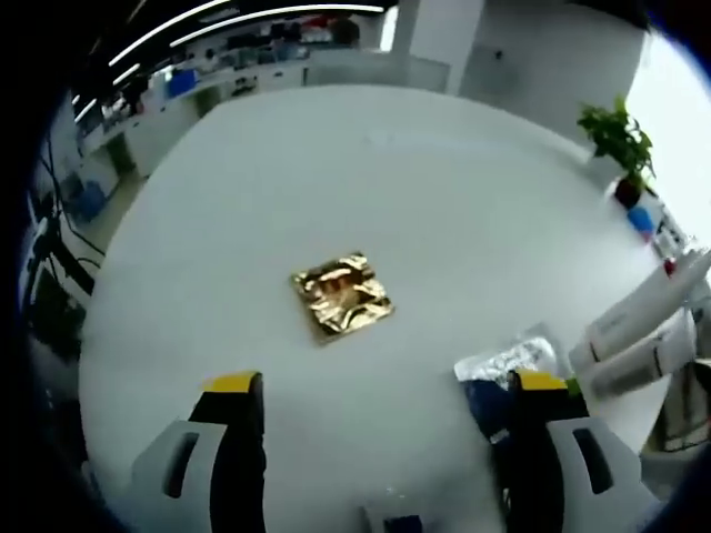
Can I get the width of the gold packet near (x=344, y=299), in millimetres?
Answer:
about 58 millimeters
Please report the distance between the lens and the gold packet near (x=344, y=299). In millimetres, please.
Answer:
about 176 millimeters
